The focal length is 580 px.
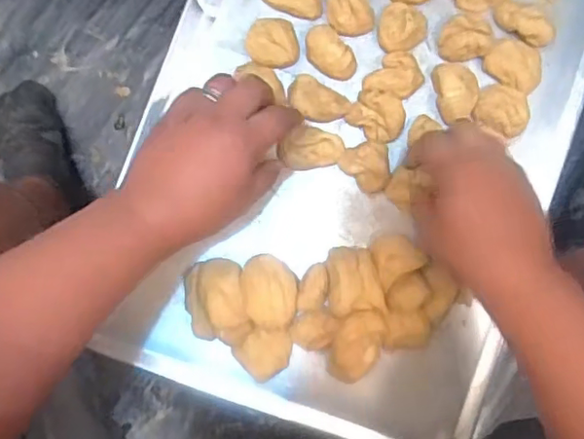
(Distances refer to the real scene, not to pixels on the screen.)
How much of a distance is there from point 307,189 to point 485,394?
0.220 metres

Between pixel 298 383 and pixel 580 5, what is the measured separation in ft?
1.263

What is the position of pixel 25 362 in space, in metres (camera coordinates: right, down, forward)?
(-0.129, 0.069, 0.291)

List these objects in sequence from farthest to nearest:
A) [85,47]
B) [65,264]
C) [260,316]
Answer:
[85,47]
[260,316]
[65,264]

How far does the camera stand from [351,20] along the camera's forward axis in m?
0.451

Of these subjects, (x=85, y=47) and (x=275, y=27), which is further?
(x=85, y=47)

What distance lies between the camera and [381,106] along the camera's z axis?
45.4 cm

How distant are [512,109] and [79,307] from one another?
0.349m

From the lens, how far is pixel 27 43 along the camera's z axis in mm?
793

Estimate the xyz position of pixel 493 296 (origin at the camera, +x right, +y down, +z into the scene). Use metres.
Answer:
(0.118, 0.045, 0.333)

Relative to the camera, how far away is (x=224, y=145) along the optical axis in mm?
364

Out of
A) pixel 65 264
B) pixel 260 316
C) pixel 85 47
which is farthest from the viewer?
pixel 85 47

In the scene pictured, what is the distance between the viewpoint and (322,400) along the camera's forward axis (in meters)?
0.464

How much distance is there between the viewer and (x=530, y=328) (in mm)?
319

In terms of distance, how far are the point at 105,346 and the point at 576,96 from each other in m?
0.425

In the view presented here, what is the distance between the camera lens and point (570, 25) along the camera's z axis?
1.518 ft

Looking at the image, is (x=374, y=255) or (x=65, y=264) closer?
(x=65, y=264)

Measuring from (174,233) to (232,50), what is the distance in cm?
18.6

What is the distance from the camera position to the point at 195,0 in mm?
464

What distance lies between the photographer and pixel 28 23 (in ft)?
2.602

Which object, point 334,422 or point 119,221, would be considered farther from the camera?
point 334,422

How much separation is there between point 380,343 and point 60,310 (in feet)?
0.772

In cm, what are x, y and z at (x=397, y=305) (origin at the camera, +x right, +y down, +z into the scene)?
(8.1, 6.5, 43.9)
